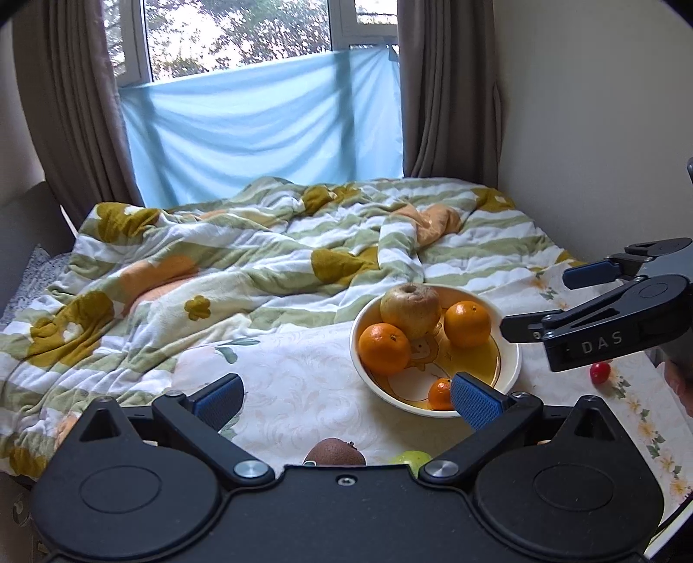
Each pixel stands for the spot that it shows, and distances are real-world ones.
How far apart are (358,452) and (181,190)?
1.51m

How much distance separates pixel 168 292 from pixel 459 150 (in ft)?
4.35

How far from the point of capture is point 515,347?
0.33 metres

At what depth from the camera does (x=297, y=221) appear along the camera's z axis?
1.06 meters

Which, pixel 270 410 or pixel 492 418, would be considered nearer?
pixel 492 418

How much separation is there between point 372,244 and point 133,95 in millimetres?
1294

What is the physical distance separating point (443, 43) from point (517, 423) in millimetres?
1439

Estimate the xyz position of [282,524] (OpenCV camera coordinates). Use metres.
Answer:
(-0.011, 0.039, 0.046)

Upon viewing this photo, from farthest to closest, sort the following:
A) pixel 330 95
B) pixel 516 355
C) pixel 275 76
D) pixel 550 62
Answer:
pixel 330 95 > pixel 275 76 > pixel 550 62 > pixel 516 355

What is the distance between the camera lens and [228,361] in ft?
1.25

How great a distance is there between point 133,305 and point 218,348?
0.53 metres

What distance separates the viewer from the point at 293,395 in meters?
0.34

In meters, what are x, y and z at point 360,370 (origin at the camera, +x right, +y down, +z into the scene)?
(0.013, 0.068, 0.320)

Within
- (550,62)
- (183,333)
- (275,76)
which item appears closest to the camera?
(183,333)

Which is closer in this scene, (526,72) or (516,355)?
(516,355)

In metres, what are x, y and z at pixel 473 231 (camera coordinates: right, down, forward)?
(0.390, -0.219, 0.924)

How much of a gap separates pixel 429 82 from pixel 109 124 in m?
1.34

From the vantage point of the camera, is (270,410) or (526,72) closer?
(270,410)

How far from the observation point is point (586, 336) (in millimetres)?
125

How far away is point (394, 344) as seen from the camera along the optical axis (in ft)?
1.07

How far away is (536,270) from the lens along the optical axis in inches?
29.56

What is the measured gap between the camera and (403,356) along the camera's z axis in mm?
326

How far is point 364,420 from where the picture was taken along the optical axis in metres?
0.31
